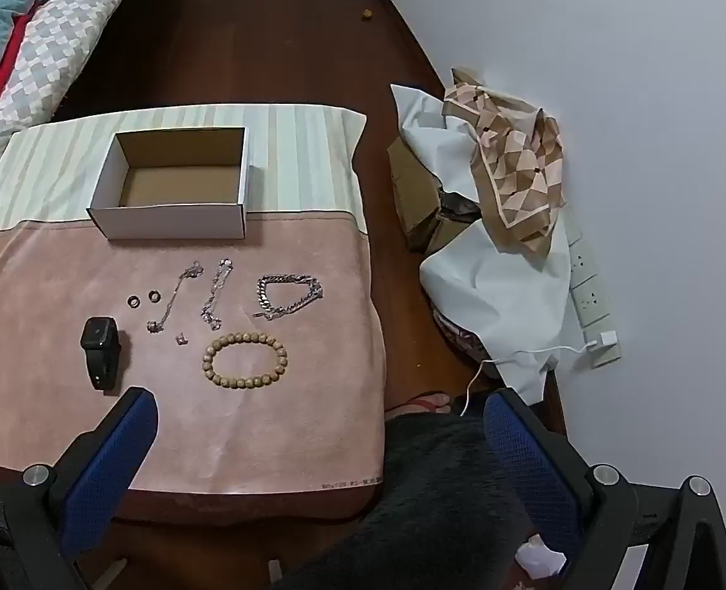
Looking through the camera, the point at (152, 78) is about 110.5 cm away.
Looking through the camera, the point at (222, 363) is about 38.5 cm away.
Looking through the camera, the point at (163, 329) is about 38.3 cm away.
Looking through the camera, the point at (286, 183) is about 48.9 cm away.
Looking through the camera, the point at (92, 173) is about 42.9 cm away.
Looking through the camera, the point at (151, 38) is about 119.5 cm away.
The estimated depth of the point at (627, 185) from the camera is 60.8 cm.
